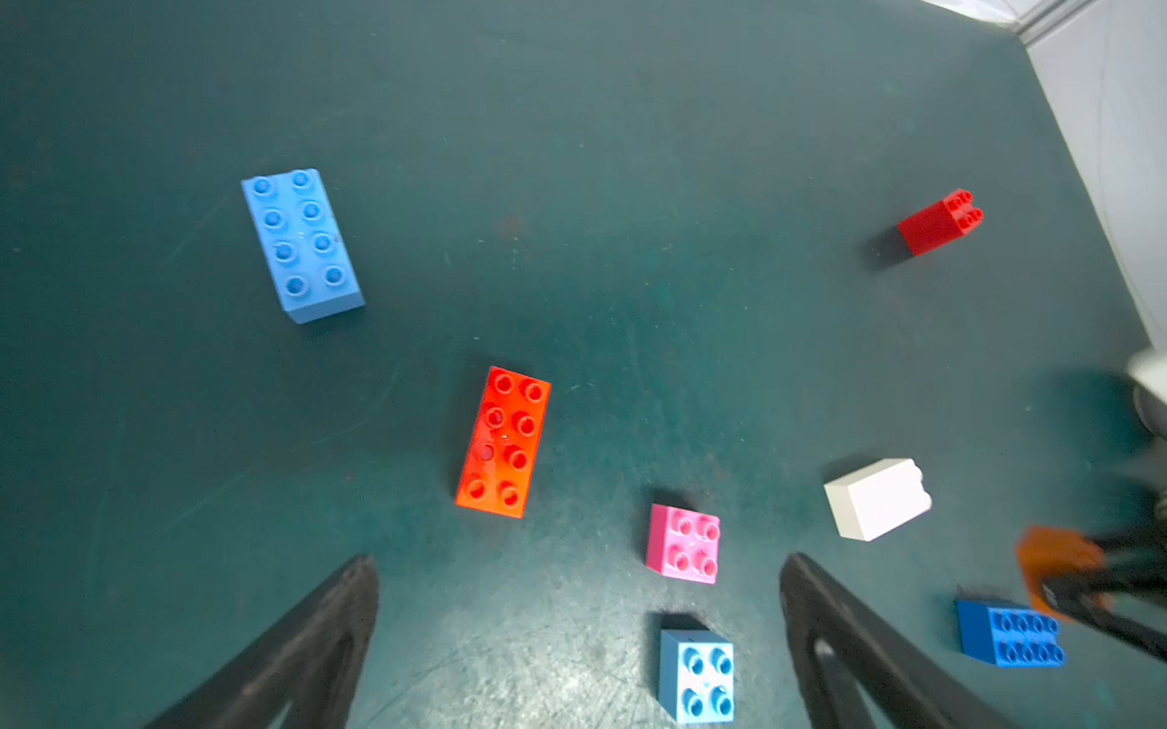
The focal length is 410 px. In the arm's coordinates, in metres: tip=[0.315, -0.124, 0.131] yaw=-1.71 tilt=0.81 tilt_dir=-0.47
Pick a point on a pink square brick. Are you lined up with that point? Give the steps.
Pink square brick: pixel (687, 533)
Where the gripper would land if it went straight down: (502, 532)
Gap right in the picture ~ 0.090 m
Gap up in the picture ~ -0.002 m
Picture right, in the arm's axes = (cos(yaw), sin(yaw)) = (cos(-1.71), sin(-1.71)) = (-0.139, -0.990)
Picture up, in the arm's axes = (-sin(yaw), cos(yaw)) = (0.990, -0.139)
Move = gap right * picture right + gap up * picture up = 0.090 * (-0.139, -0.990) + (-0.002) * (0.990, -0.139) = (-0.014, -0.089) m
Target = tip + move = (0.315, -0.124) + (-0.014, -0.089) = (0.301, -0.213) m
Distance to move = sqrt((-0.014)**2 + (-0.089)**2) = 0.090 m
Lined up (within 0.02 m)? 0.090 >= 0.02, so no
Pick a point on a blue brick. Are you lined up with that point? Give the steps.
Blue brick: pixel (306, 254)
Where the gripper would land if it went straight down: (502, 532)
Gap right in the picture ~ -0.099 m
Gap up in the picture ~ 0.117 m
Picture right, in the arm's axes = (cos(yaw), sin(yaw)) = (cos(-1.71), sin(-1.71)) = (-0.139, -0.990)
Picture up, in the arm's axes = (-sin(yaw), cos(yaw)) = (0.990, -0.139)
Move = gap right * picture right + gap up * picture up = -0.099 * (-0.139, -0.990) + 0.117 * (0.990, -0.139) = (0.130, 0.082) m
Target = tip + move = (0.315, -0.124) + (0.130, 0.082) = (0.445, -0.042) m
Distance to move = sqrt(0.130**2 + 0.082**2) = 0.154 m
Lined up (within 0.02 m)? 0.154 >= 0.02, so no
